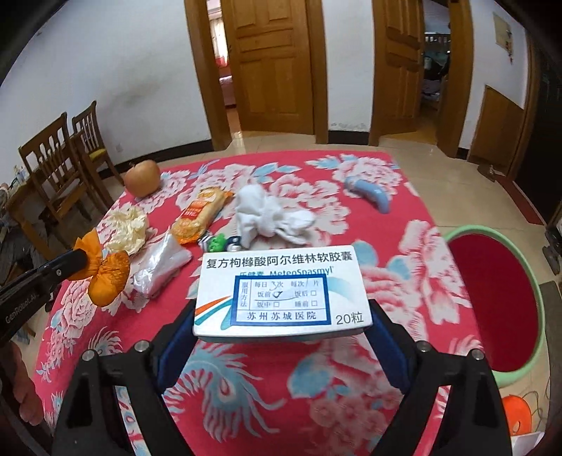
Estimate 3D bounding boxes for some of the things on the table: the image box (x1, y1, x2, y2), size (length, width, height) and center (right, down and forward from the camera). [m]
1. clear plastic bag: [133, 230, 192, 298]; [0.067, 0.031, 0.032]; [-0.122, 0.042, 0.194] m

